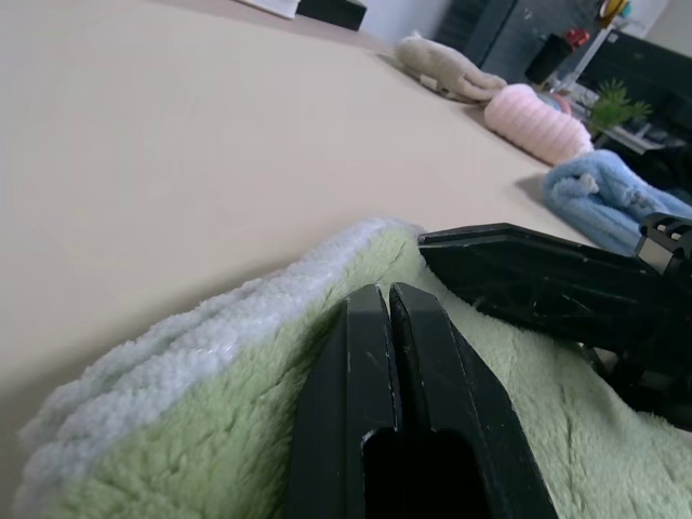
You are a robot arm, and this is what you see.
Which is further into the scene, the spot at [449, 394] or the spot at [509, 189]? Tell me briefly.
Answer: That's the spot at [509, 189].
